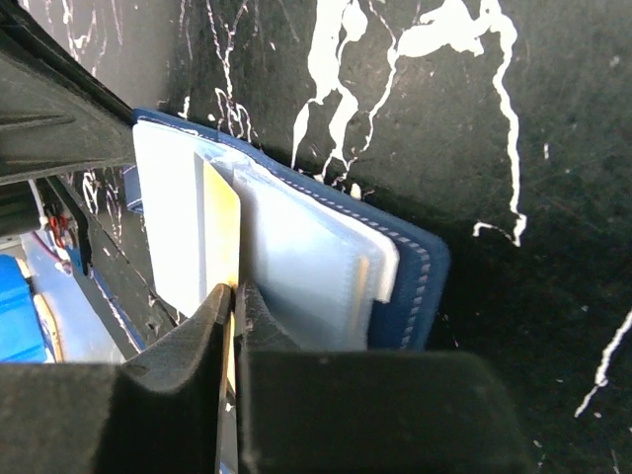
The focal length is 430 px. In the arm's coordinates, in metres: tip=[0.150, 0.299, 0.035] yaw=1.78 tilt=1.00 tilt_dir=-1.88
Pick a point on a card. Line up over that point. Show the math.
Card: at (221, 238)
Going straight down, the gripper lands at: (279, 273)
Error right in the image ≈ -0.018 m
Error up in the image ≈ 0.012 m
Image right, in the arm's axes = (cos(yaw), sin(yaw)) = (cos(1.78), sin(1.78)) = (-0.208, 0.978)
Image up, in the arm's axes = (-sin(yaw), cos(yaw)) = (-0.978, -0.208)
Move = error right * image right + error up * image up = -0.018 * (-0.208, 0.978) + 0.012 * (-0.978, -0.208) = (-0.008, -0.020) m
Target = tip + move = (0.150, 0.299) + (-0.008, -0.020) = (0.142, 0.279) m
Length of the move = sqrt((-0.008)^2 + (-0.020)^2) = 0.022 m
Already lined up (within 0.02 m)? 0.022 >= 0.02, so no
